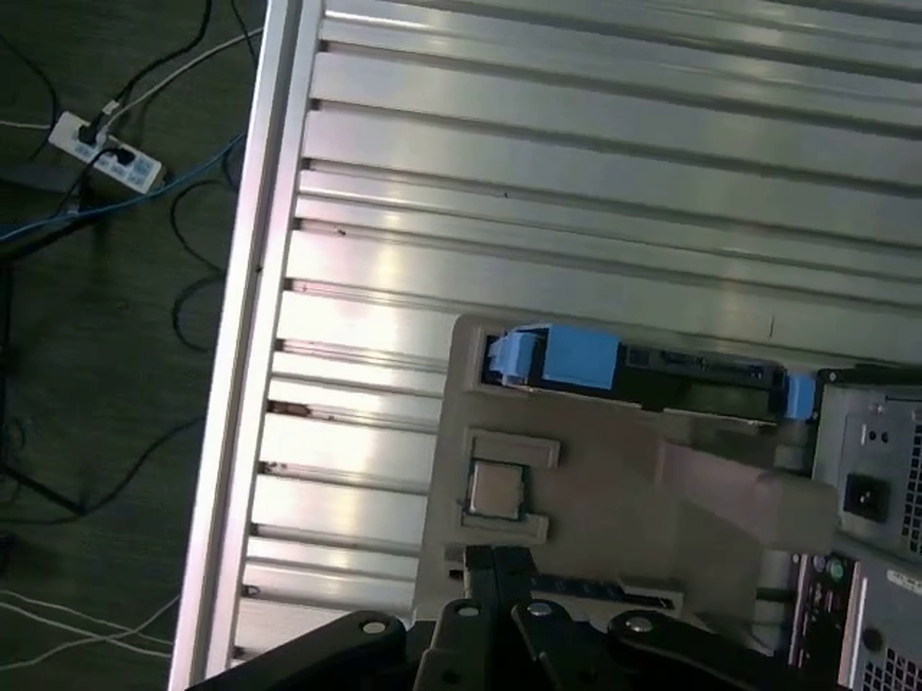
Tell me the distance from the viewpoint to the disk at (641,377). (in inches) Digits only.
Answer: 8.5
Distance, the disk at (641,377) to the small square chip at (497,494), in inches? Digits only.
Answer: 6.4
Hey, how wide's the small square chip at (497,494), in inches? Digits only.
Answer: 1.3
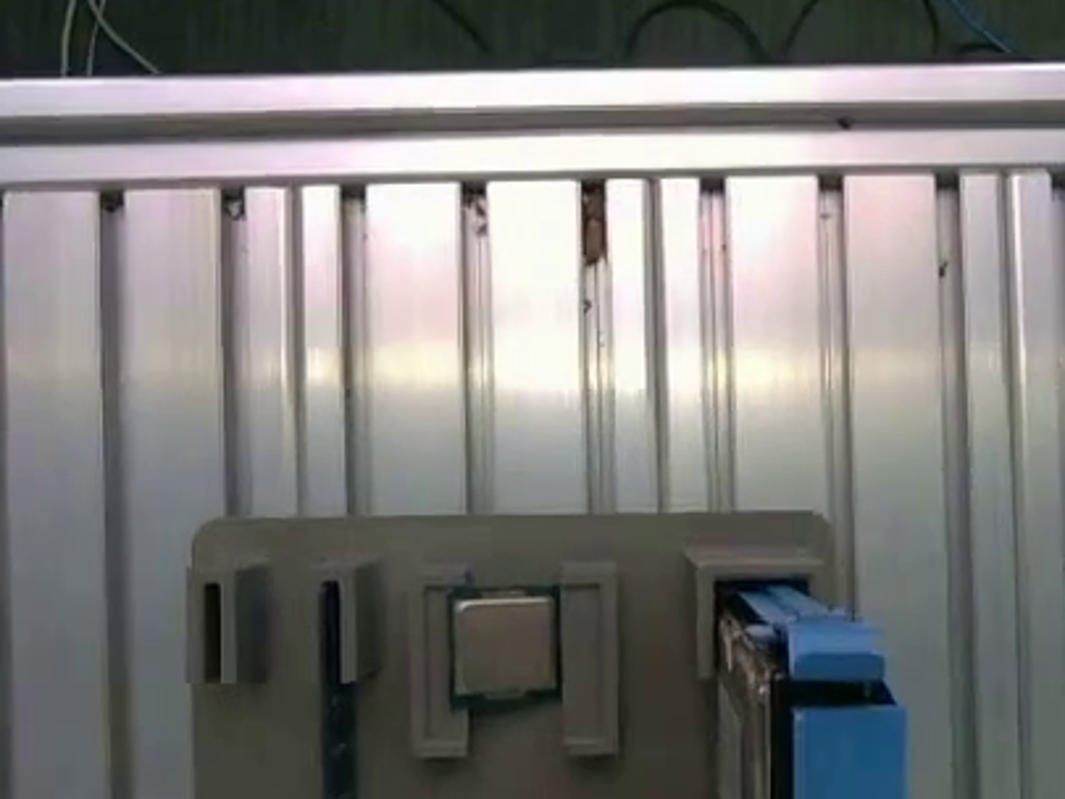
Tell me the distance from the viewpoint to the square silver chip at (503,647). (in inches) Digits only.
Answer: 12.9
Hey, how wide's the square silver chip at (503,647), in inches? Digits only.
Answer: 1.3
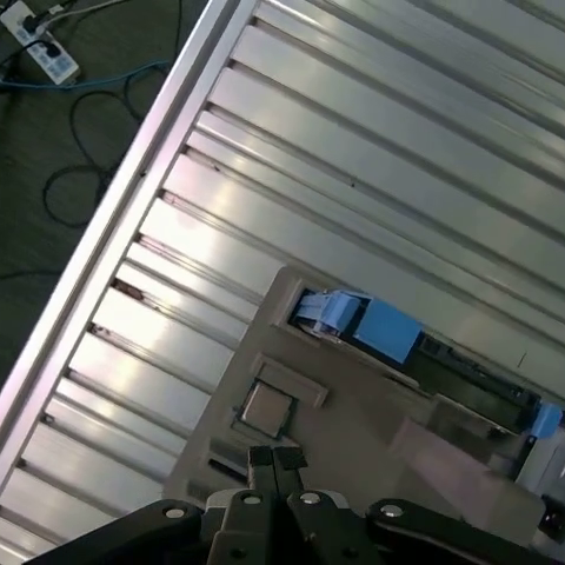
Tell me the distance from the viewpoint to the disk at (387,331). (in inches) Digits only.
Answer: 8.4
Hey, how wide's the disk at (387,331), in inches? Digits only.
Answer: 1.0
